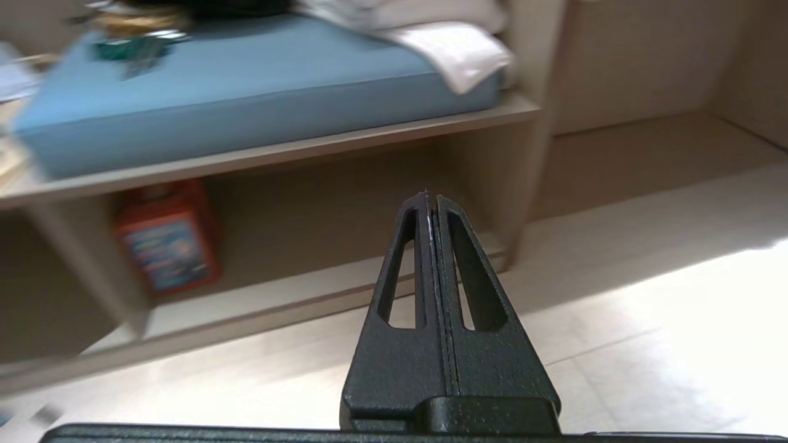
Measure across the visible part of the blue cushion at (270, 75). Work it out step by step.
Actual size: about 54.0 cm
Opposite edges: (21, 114), (416, 53)
Size in the image = sqrt((416 - 21)^2 + (114 - 53)^2) = 400 px
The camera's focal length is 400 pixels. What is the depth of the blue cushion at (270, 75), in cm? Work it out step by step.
Distance from the camera = focal length * actual size / size in the image = 400 * 54.0 / 400 = 54.0 cm
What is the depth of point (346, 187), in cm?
110.9
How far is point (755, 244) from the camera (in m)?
1.047
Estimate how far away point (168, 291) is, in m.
0.846
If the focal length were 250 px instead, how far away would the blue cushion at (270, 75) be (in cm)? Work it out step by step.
Distance from the camera = focal length * actual size / size in the image = 250 * 54.0 / 400 = 33.8 cm
